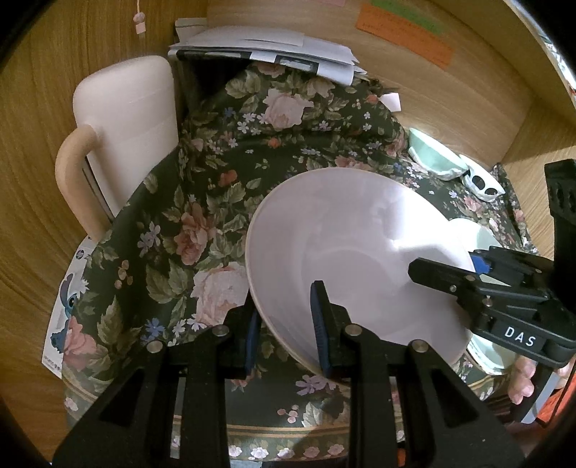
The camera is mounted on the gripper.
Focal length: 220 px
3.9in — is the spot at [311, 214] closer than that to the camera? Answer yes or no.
no
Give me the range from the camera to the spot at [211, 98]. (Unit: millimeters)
214mm
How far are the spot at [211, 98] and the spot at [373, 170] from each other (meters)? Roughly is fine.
0.24m
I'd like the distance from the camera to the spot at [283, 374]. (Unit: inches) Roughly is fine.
5in
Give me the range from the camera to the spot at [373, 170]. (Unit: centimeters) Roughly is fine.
29cm
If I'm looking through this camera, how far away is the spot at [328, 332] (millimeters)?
78mm
